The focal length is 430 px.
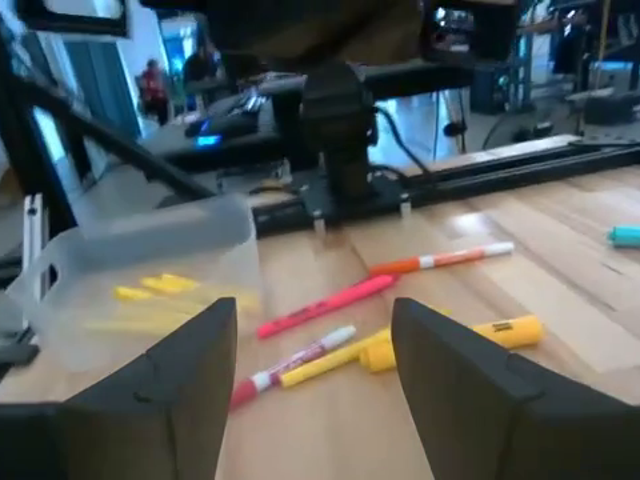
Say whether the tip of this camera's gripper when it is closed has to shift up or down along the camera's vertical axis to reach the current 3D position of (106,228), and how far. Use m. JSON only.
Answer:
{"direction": "up", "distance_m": 0.032}

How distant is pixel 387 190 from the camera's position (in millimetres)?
554

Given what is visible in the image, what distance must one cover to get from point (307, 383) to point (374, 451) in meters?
0.069

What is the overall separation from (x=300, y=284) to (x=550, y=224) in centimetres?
26.3

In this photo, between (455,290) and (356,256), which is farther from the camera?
(356,256)

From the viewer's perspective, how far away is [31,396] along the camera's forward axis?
31.4cm

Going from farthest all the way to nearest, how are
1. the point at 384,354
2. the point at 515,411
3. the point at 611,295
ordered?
the point at 611,295 → the point at 384,354 → the point at 515,411

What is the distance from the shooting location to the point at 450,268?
41.3cm

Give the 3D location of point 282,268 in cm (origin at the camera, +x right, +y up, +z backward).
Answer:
(-4.1, -3.0, -45.6)

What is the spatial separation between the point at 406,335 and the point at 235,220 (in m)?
0.404

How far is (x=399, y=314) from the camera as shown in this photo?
10.5 cm

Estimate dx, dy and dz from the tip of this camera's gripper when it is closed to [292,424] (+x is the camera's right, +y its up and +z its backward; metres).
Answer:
(-0.017, -0.094, -0.155)

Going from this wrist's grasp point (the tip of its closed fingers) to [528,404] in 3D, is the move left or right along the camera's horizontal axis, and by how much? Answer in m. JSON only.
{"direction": "right", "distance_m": 0.029}

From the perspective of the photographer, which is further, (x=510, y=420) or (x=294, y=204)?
(x=294, y=204)

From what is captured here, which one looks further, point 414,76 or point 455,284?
point 414,76

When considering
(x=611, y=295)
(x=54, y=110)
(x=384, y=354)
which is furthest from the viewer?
(x=54, y=110)

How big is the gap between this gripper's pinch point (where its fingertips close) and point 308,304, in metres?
0.279

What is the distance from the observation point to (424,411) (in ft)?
0.298

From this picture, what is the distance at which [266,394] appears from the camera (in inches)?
11.45

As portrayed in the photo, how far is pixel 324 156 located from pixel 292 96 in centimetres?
31.5

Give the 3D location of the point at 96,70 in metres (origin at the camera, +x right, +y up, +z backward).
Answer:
(-2.361, 1.799, -4.350)

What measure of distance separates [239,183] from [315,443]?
1.981 feet

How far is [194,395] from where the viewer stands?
6.4 centimetres

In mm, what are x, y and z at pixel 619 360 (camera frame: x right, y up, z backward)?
(184, -75, -284)

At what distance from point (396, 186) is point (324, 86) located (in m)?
0.159

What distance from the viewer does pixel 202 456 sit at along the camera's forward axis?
71 millimetres

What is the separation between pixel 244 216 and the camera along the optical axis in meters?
0.473
